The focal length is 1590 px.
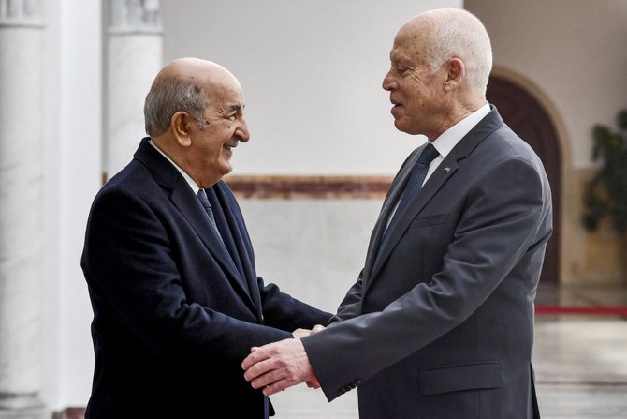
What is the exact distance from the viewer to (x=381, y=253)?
14.6 feet

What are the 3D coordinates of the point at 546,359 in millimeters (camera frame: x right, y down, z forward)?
(1910, 1225, 13003)

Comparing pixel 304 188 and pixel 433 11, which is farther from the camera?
pixel 304 188

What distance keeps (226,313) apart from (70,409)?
492 cm

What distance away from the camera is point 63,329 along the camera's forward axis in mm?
9069

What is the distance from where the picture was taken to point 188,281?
14.0 feet

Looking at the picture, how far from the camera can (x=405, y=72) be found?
449 cm

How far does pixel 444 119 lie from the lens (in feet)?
14.8

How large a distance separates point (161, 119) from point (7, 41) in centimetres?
435

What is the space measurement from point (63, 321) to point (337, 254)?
11.6ft

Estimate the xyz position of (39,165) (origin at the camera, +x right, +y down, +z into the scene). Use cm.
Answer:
(-148, -24, 860)

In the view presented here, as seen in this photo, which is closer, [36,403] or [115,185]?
[115,185]

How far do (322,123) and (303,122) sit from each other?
0.14 meters

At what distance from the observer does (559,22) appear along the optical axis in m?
21.6

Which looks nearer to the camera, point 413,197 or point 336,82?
point 413,197

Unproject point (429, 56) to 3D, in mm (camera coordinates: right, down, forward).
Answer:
(321, -424, 4420)

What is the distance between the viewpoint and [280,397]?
1084 centimetres

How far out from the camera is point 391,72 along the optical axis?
4.57m

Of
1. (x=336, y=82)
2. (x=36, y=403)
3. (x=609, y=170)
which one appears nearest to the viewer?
(x=36, y=403)

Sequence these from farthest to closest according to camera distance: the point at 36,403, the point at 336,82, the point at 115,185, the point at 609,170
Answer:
the point at 609,170 → the point at 336,82 → the point at 36,403 → the point at 115,185

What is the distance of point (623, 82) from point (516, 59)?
1.51m

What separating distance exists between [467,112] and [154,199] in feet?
3.05

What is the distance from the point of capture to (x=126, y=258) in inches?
161
